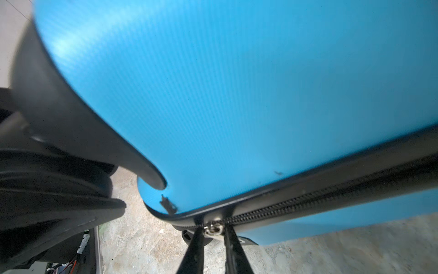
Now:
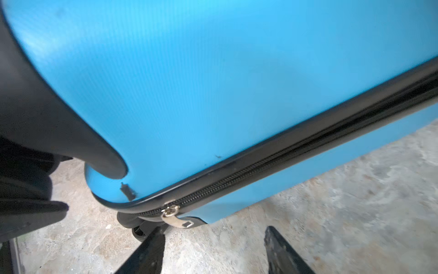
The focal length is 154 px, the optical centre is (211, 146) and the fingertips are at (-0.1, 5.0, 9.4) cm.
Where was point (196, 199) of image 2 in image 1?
[245, 220]
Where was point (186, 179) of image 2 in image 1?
[233, 197]
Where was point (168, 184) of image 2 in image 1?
[211, 202]
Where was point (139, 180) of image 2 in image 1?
[180, 195]
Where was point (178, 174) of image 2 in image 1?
[223, 192]
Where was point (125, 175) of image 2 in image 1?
[164, 188]
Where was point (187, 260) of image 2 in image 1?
out of view
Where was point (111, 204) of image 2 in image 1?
[157, 214]
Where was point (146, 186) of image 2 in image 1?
[187, 202]
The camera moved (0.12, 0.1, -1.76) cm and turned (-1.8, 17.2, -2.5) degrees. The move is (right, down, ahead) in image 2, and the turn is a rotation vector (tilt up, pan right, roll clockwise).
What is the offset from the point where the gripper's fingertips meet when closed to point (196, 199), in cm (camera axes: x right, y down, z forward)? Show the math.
In image 1: (245, 220)
Lens distortion: small
With the camera's turn undone = (245, 220) rotated by (1.8, -17.2, 2.5) degrees = (195, 213)
Parallax in y = 213 - 199 = 14 px
Pixels from centre = 213 - 146 = 67 px
Depth = (focal length × move down - pixels from centre × move ahead) / parallax = (154 × 0.1 - 67 × (-1.76)) / 14 = (15.4 - (-117.92)) / 14 = 133.32 / 14 = 9.5 cm
Right of the camera ≈ -0.9 cm
Down from the camera ≈ 3.0 cm
Offset = (right, down, depth) - fingertips = (-0.9, 3.0, 9.5) - (-0.1, 5.0, 9.4) = (-0.8, -2.0, 0.1) cm
Between the fingers? maybe
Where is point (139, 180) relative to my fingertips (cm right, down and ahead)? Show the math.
In image 1: (180, 195)
Lens distortion: small
With the camera's turn undone = (180, 195) rotated by (1.8, -17.2, 2.5) degrees = (125, 192)
Parallax in x = 125 - 139 = -14 px
Pixels from centre = 125 - 211 = -86 px
Depth = (focal length × move right - pixels from centre × move ahead) / parallax = (154 × 0.12 - (-86) × (-1.76)) / (-14) = (18.48 - 151.36) / (-14) = -132.88 / (-14) = 9.5 cm
Right of the camera ≈ -4.4 cm
Down from the camera ≈ 1.9 cm
Offset = (right, down, depth) - fingertips = (-4.4, 1.9, 9.5) - (-0.1, 5.0, 9.4) = (-4.3, -3.1, 0.1) cm
Between the fingers? no
